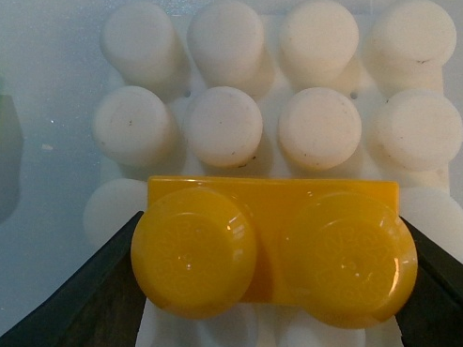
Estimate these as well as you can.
From one end to the other, the yellow block is roughly 55 mm.
The width of the yellow block is 28 mm.
In camera coordinates, the yellow block has a depth of 69 mm.
